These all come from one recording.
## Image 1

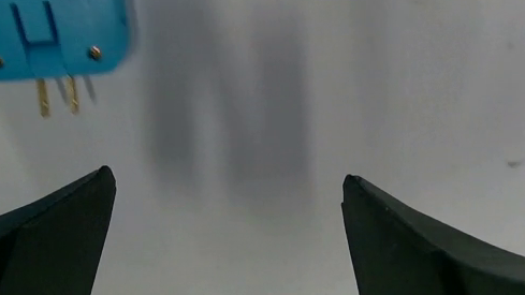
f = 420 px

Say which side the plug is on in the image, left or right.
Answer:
left
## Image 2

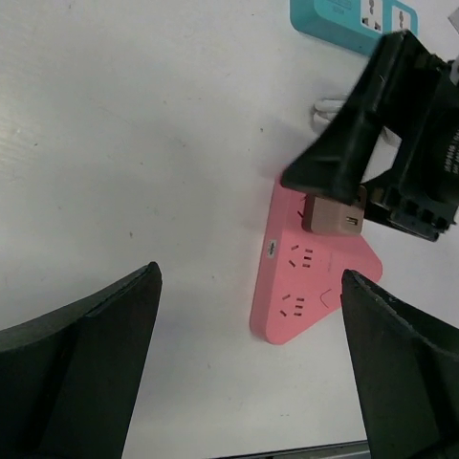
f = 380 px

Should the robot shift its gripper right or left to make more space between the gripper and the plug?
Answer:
left
